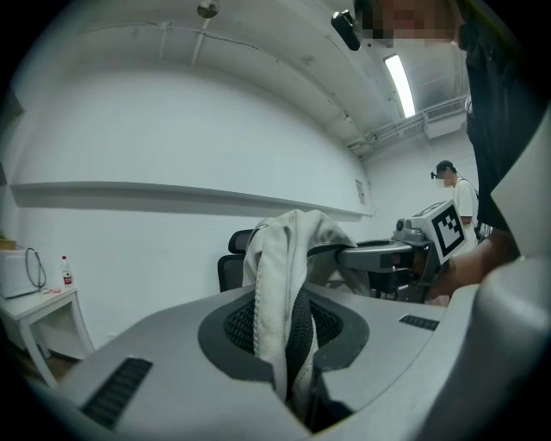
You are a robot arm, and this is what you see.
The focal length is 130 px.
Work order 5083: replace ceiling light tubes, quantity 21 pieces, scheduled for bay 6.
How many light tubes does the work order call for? The work order calls for 21 pieces.
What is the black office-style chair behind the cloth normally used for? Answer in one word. Sitting
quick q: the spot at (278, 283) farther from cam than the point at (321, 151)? no
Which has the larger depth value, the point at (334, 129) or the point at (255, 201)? point at (334, 129)
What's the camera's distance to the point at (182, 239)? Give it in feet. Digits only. 2.6
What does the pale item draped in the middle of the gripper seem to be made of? Fabric
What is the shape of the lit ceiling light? A long, thin rectangle
